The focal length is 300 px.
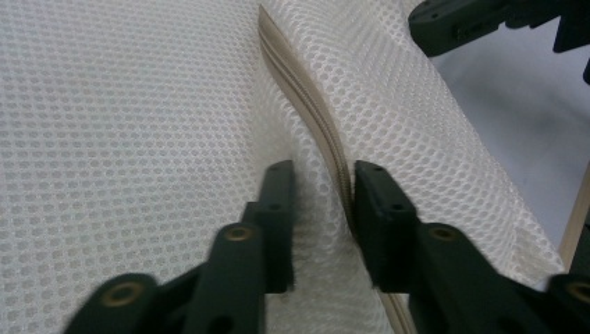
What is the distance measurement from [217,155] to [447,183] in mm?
92

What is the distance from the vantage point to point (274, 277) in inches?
2.98

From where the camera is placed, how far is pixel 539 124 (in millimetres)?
247

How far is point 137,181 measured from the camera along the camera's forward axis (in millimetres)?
103

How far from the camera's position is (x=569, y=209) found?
21.6 cm

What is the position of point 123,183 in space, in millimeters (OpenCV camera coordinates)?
(-58, 5, 101)

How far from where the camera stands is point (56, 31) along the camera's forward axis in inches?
5.34

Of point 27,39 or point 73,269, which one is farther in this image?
point 27,39

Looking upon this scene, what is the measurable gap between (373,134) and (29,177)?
12.8 centimetres

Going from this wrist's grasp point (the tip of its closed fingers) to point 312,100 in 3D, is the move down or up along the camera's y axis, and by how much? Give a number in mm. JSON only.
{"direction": "up", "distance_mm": 29}

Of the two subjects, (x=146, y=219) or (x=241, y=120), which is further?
(x=241, y=120)

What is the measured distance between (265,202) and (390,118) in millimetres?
62

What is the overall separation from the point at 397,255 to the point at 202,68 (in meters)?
0.123

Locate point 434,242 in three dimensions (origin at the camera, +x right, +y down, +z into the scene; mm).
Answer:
(30, 16, 65)

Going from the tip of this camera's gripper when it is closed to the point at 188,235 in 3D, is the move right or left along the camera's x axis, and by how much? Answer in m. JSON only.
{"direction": "left", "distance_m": 0.045}

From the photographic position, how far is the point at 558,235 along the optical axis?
0.655 ft

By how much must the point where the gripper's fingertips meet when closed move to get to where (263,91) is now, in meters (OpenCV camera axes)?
(-0.023, -0.039, 0.013)

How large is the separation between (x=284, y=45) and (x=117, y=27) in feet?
0.295

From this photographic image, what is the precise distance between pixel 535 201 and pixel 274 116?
20.1 cm

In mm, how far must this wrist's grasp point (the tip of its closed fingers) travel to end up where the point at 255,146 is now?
34

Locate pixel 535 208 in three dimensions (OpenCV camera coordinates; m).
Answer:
(0.163, 0.028, 0.203)

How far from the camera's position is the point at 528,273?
0.133m

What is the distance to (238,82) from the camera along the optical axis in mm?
150

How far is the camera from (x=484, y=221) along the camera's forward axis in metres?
0.122
